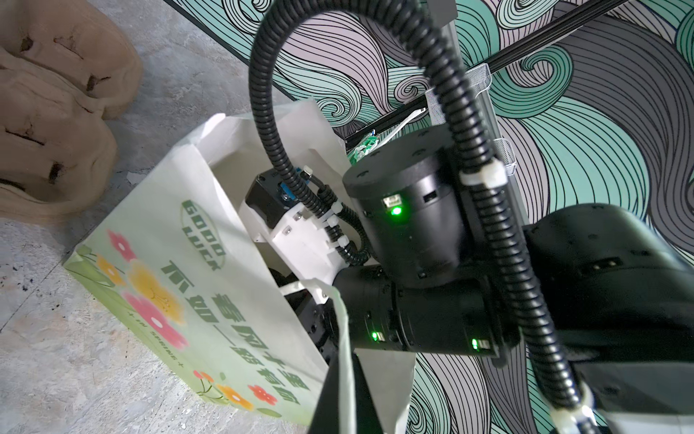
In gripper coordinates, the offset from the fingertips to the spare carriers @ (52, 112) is 25 centimetres to the left, 7 centimetres up and 18 centimetres forward.
